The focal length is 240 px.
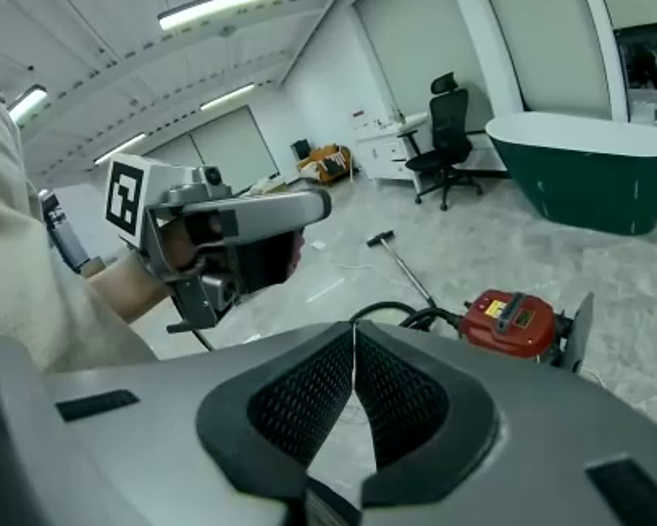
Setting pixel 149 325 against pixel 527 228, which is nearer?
pixel 527 228

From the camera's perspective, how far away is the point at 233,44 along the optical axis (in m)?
2.645

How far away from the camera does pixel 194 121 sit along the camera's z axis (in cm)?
484.6

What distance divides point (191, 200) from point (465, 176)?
9.104 feet

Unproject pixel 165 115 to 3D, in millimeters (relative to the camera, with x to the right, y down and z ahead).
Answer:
(-3344, -2734, 3845)

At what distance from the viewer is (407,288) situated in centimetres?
153.6

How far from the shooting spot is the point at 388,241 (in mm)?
2093

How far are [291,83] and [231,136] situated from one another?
6.555ft

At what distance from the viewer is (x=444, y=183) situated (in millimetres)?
2169

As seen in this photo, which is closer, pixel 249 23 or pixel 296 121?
pixel 249 23

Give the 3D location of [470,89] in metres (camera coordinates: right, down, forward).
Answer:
(1.412, -1.666, 1.782)

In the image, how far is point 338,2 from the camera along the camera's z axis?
7.010 feet

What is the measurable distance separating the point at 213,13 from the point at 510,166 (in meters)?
3.385

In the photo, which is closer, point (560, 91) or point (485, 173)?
point (560, 91)

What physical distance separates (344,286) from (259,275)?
5.401 ft

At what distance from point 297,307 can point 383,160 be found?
6.963 ft

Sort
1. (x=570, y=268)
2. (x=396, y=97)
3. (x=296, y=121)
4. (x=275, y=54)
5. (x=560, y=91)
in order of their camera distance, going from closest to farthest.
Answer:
1. (x=570, y=268)
2. (x=560, y=91)
3. (x=396, y=97)
4. (x=275, y=54)
5. (x=296, y=121)

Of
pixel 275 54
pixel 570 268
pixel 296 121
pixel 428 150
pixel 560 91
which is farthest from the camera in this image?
pixel 296 121

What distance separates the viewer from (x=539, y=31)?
0.909 m

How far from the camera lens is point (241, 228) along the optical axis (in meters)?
0.167

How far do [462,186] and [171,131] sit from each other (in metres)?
6.126

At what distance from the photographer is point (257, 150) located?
5719mm

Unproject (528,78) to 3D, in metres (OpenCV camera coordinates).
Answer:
(1.683, -1.462, 1.270)
